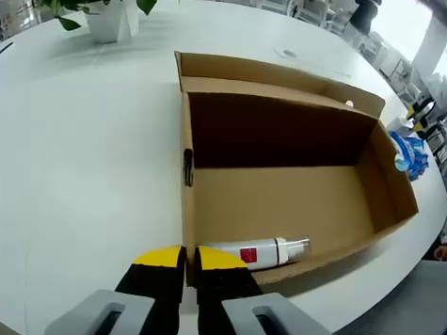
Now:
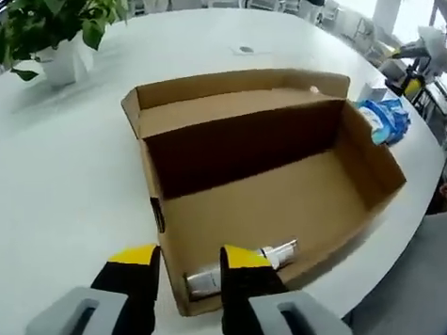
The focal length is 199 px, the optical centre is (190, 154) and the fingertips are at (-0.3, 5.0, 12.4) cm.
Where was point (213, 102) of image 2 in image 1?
[255, 86]
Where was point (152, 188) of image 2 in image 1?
[188, 141]
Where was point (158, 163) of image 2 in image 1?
[195, 125]
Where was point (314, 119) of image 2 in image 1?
[346, 129]
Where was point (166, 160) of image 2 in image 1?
[202, 123]
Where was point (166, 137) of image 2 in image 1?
[208, 99]
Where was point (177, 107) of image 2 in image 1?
[220, 82]
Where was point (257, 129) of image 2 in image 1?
[295, 119]
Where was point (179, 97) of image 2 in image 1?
[222, 74]
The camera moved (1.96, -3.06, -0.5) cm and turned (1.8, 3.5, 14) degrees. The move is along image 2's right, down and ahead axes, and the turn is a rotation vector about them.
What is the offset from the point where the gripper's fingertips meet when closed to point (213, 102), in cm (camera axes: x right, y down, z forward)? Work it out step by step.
In image 1: (255, 86)
Lens distortion: too large to triangulate
Estimated depth ≈ 27.7 cm
Right of the camera ≈ 3.2 cm
Down from the camera ≈ -7.6 cm
From the fingertips = (right, down, depth) - fingertips = (3.2, -7.6, 27.7) - (-0.3, 5.0, 12.4) = (3.5, -12.6, 15.3) cm
If I closed now, would that point be between the fingertips? no
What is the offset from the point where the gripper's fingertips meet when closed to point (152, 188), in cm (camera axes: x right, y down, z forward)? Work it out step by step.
In image 1: (188, 141)
Lens distortion: small
Without the rotation = (188, 141) rotated by (-1.8, -3.5, -14) degrees = (174, 150)
Disparity in y = 150 - 188 = -38 px
Pixels from centre = 150 - 154 = -4 px
Depth = (focal length × move down - pixels from centre × move ahead) / disparity = (199 × (-3.06) - (-4) × (-0.5)) / (-38) = (-608.94 - 2) / (-38) = -610.94 / (-38) = 16.1 cm
Right of the camera = (x - centre x) × depth / focal length = (152 - 190) × 16.1 / 199 = -3.1 cm
Down from the camera = (y - centre y) × depth / focal length = (188 - 154) × 16.1 / 199 = 2.8 cm
From the fingertips = (right, down, depth) - fingertips = (-3.1, 2.8, 16.1) - (-0.3, 5.0, 12.4) = (-2.8, -2.2, 3.7) cm
If I closed now, would that point be between the fingertips? no
